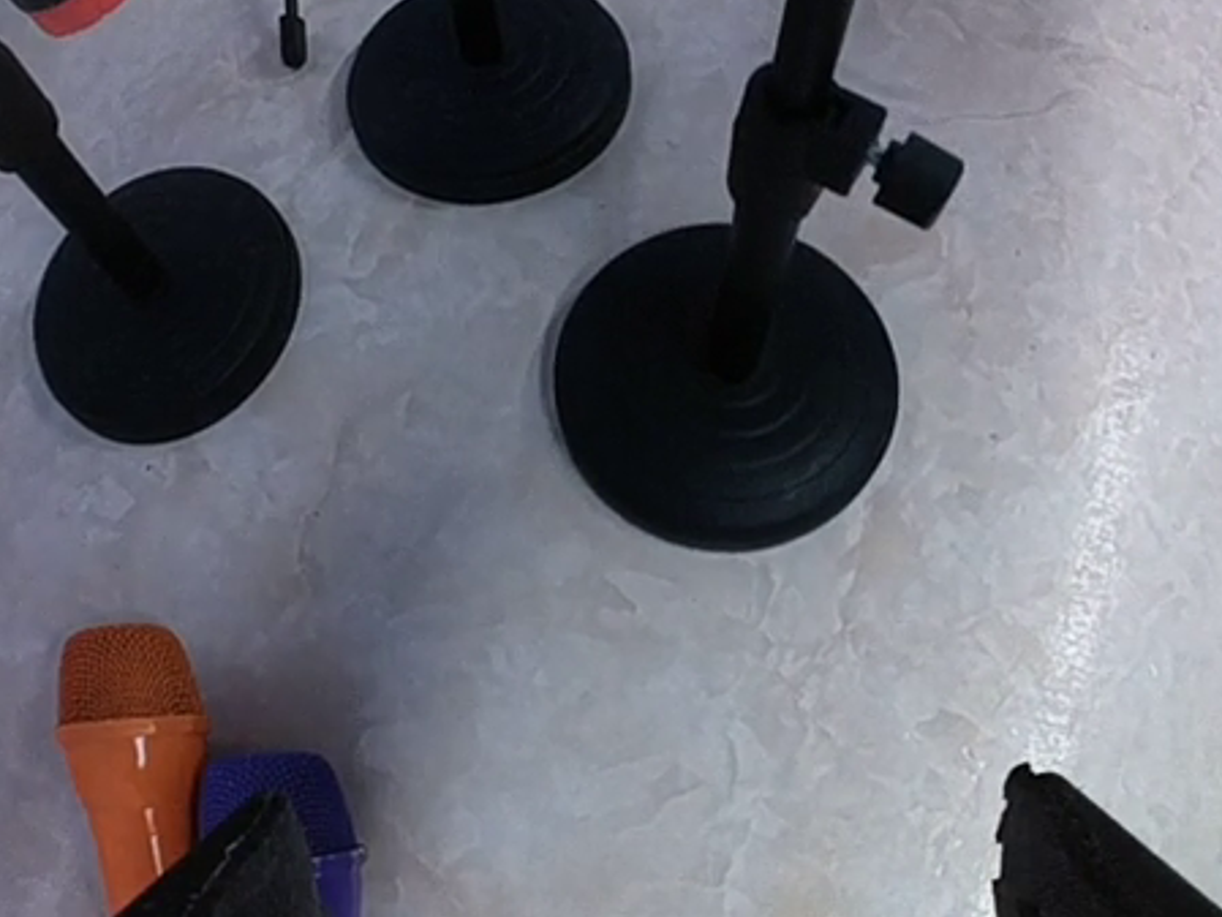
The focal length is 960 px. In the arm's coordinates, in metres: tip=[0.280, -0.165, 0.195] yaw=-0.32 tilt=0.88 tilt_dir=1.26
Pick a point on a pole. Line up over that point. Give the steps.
Pole: at (760, 273)
Going straight down, the gripper lands at: (665, 797)
Error right in the picture ≈ 0.028 m
Error up in the picture ≈ 0.128 m
Picture right, in the arm's axes = (cos(yaw), sin(yaw)) = (cos(-0.32), sin(-0.32)) = (0.949, -0.315)
Picture up, in the arm's axes = (-sin(yaw), cos(yaw)) = (0.315, 0.949)
Move = error right × picture right + error up × picture up = 0.028 × (0.949, -0.315) + 0.128 × (0.315, 0.949) = (0.067, 0.113) m
New position = tip + move = (0.280, -0.165) + (0.067, 0.113) = (0.347, -0.052) m
Length of the move = √(0.067² + 0.113²) = 0.131 m
Lined up to begin with (within 0.02 m)? 0.131 ≥ 0.02, so no
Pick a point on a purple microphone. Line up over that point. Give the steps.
Purple microphone: at (344, 858)
Going straight down, the gripper lands at: (665, 797)
Error right in the picture ≈ -0.087 m
Error up in the picture ≈ -0.018 m
Picture right, in the arm's axes = (cos(yaw), sin(yaw)) = (cos(-0.32), sin(-0.32)) = (0.949, -0.315)
Picture up, in the arm's axes = (-sin(yaw), cos(yaw)) = (0.315, 0.949)
Move = error right × picture right + error up × picture up = -0.087 × (0.949, -0.315) + (-0.018) × (0.315, 0.949) = (-0.088, 0.010) m
New position = tip + move = (0.280, -0.165) + (-0.088, 0.010) = (0.192, -0.155) m
Length of the move = √((-0.088)² + 0.010²) = 0.089 m
Lined up to begin with (within 0.02 m)? 0.089 ≥ 0.02, so no
